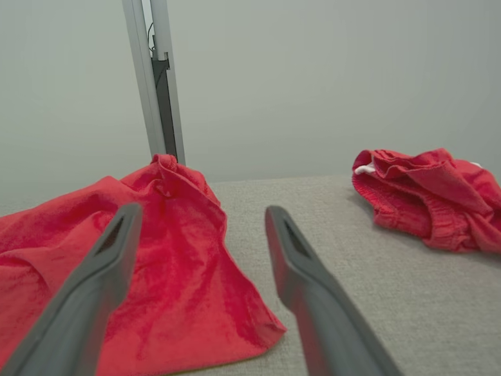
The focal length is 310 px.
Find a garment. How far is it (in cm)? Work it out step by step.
Pixel: (435, 197)
Endpoints: (465, 251), (495, 181)
Apparent span = sqrt((495 - 465)^2 + (251 - 181)^2) = 76 px
Real span: about 5.9 cm
Distance = focal length * real span / apparent span = 310 * 5.9 / 76 = 24.1 cm
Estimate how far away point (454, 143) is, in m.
0.721
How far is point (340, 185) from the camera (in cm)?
38.9
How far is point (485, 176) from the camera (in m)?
0.241
